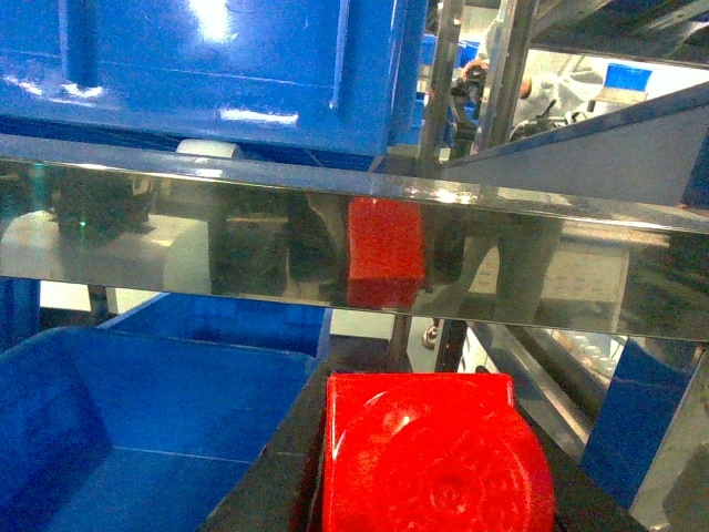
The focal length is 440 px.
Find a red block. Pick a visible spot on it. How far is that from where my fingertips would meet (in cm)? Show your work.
Where the fingertips would meet: at (399, 376), depth: about 10.1 cm
Red block: at (434, 454), depth: about 6.3 cm
Ahead = object depth - fingertip depth = 6.3 - 10.1 = -3.8 cm
Right of the fingertips: about 0.2 cm
Down from the fingertips: about 0.2 cm
Total distance = sqrt(ahead^2 + right^2 + down^2) = sqrt((-3.8)^2 + 0.2^2 + 0.2^2) = 3.8 cm
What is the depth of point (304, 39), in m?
0.167
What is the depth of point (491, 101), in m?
0.785
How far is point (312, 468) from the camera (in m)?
0.070
